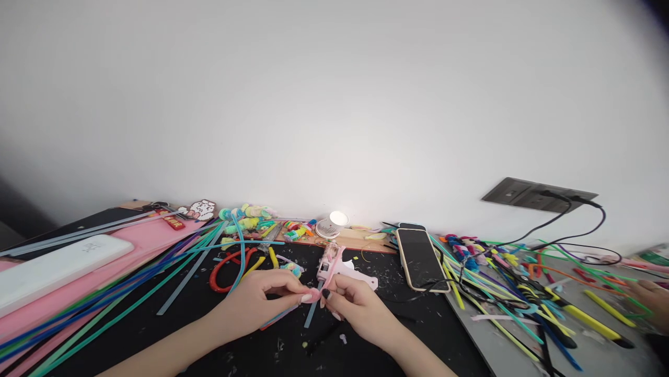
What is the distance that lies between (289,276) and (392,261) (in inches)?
10.40

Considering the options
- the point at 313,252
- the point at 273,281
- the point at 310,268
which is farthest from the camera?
the point at 313,252

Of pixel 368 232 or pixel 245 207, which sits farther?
pixel 368 232

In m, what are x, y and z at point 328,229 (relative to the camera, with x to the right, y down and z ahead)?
(-0.015, 0.130, 0.393)

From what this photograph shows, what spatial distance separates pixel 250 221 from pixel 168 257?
14.9 centimetres

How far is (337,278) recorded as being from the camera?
0.788 feet

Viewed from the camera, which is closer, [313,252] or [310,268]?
[310,268]

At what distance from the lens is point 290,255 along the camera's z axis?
34.7 cm

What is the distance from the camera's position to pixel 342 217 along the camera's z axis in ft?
1.291

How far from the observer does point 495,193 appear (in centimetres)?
40.0

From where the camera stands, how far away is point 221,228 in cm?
35.8

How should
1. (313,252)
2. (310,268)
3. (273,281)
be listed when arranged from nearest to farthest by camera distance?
(273,281)
(310,268)
(313,252)

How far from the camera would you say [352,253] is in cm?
39.0

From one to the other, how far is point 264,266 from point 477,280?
45.1 cm

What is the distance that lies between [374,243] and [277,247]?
24.2 cm

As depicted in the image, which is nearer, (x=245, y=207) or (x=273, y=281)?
(x=273, y=281)

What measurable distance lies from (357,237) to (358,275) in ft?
0.472

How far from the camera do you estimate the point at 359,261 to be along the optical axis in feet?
1.208

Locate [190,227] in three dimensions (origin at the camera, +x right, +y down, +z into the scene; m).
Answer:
(-0.317, 0.113, 0.361)

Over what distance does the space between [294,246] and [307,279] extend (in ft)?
0.312

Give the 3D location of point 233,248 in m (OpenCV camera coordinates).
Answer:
(-0.204, 0.161, 0.334)

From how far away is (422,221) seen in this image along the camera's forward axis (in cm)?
49.9

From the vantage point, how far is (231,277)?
284 millimetres
